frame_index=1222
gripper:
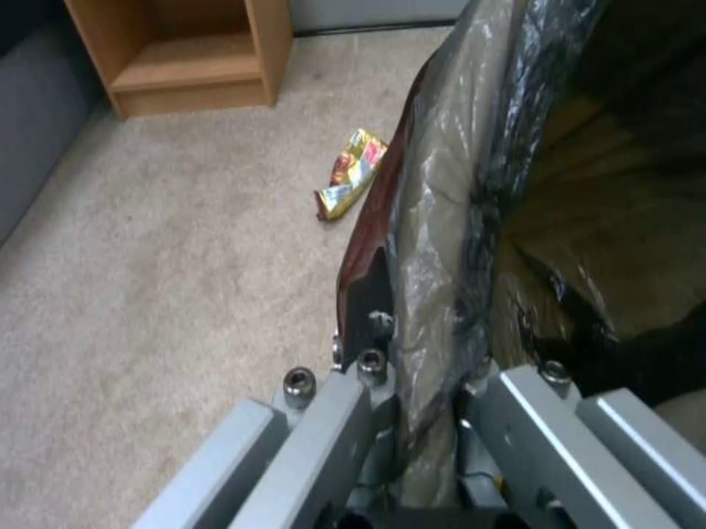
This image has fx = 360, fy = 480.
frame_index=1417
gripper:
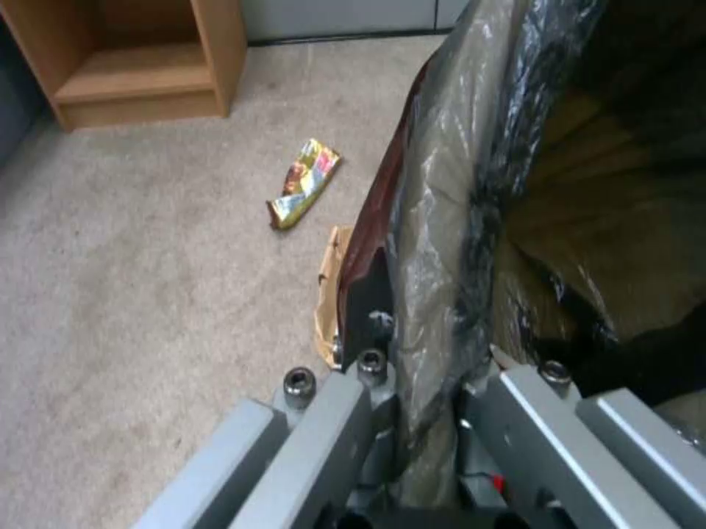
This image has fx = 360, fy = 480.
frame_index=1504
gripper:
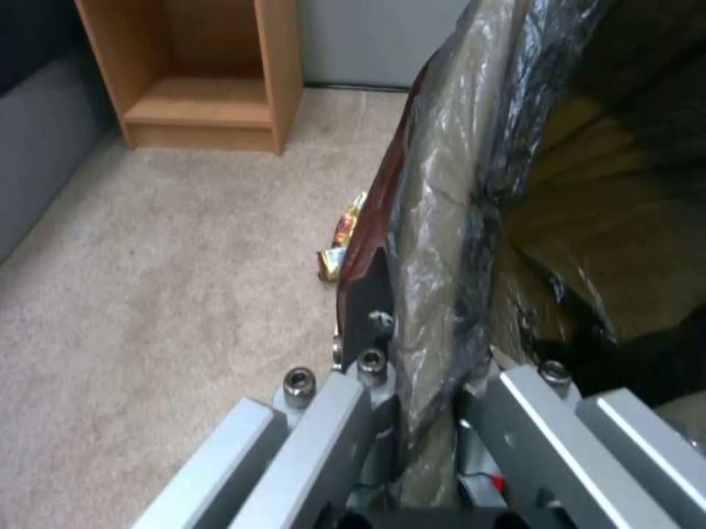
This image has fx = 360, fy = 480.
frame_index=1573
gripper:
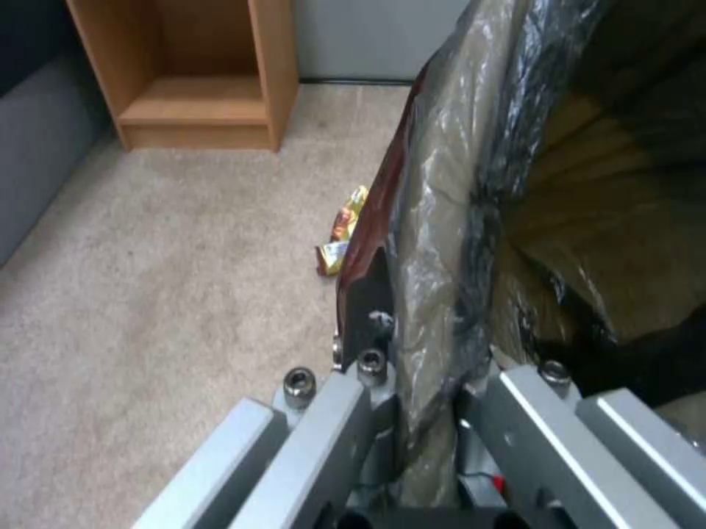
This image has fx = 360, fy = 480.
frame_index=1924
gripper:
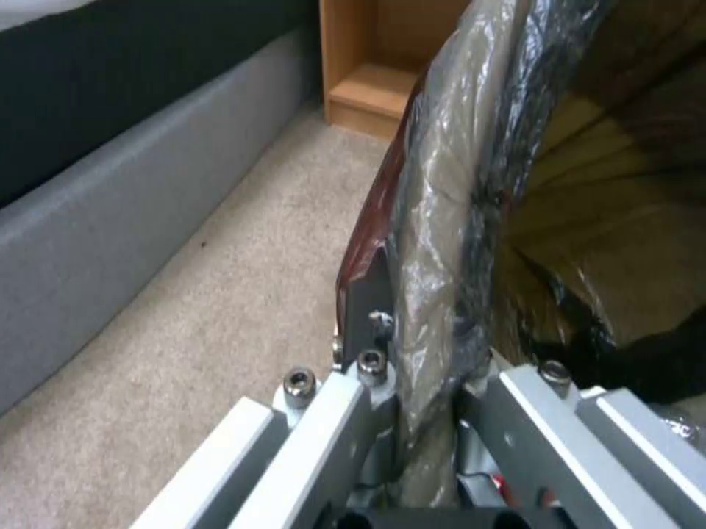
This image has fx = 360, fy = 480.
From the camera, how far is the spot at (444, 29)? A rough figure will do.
97cm
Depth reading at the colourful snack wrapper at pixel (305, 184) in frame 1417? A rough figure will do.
68cm
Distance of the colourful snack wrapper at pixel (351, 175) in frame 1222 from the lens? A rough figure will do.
66cm
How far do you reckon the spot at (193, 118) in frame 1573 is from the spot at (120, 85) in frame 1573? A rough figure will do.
19cm
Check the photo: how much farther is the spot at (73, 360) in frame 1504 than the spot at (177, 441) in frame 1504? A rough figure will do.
7cm
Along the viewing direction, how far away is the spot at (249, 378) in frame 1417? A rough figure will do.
49cm
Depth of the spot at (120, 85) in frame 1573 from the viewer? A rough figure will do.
86cm
